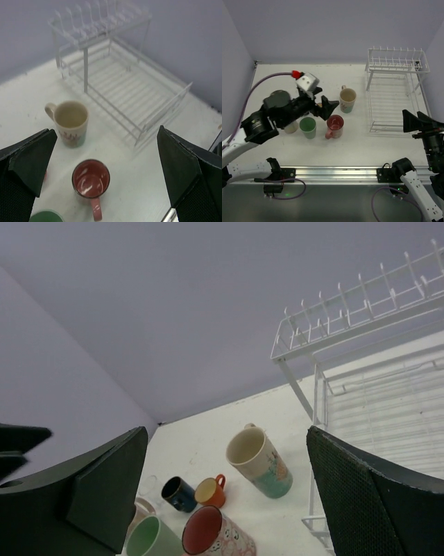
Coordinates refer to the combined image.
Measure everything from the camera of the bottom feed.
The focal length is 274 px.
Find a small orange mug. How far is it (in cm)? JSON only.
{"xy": [209, 490], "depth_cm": 62.8}
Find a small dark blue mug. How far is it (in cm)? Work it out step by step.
Pixel: (179, 493)
Edge pixels: (172, 505), (189, 485)
Apparent size = √((189 - 172)² + (505 - 485)²) = 26 px
Real size ≈ 6.0 cm
Distance = focal length · real size / apparent size = 274 · 6.0 / 26 = 63.2 cm
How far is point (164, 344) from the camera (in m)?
0.927
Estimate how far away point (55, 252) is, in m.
0.812
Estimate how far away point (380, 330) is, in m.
0.712
